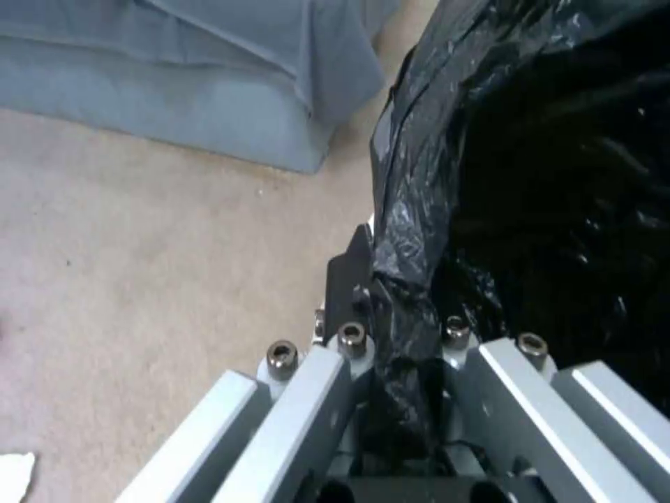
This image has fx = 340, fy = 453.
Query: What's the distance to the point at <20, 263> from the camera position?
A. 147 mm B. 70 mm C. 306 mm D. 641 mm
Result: D.
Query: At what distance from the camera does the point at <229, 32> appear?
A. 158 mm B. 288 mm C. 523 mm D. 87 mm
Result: C.
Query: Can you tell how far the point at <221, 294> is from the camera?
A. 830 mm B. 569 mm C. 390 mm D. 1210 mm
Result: B.
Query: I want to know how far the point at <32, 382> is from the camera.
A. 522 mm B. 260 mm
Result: A.
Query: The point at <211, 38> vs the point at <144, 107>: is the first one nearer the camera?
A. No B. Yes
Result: B.
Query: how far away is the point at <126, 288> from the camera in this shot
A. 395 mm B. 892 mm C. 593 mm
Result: C.
